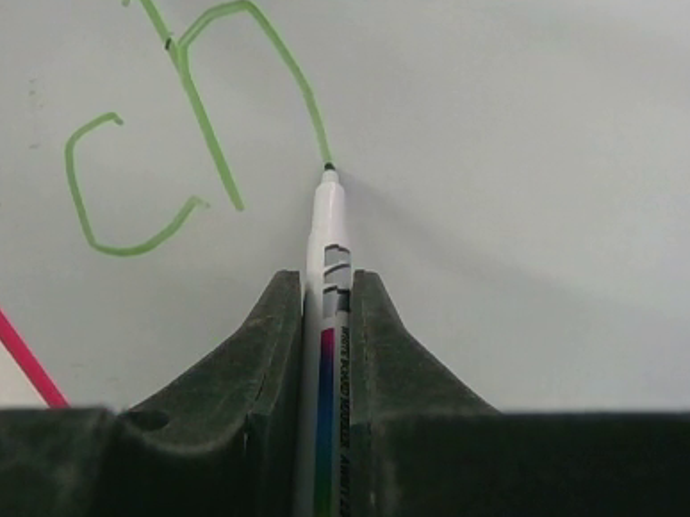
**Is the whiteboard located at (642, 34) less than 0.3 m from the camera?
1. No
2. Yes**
2

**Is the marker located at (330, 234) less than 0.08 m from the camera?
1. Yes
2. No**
2

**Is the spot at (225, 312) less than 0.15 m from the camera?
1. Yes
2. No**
2

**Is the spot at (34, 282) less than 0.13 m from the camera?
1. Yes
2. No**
2

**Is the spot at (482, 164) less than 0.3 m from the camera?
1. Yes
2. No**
1

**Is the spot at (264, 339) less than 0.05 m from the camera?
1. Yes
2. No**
2

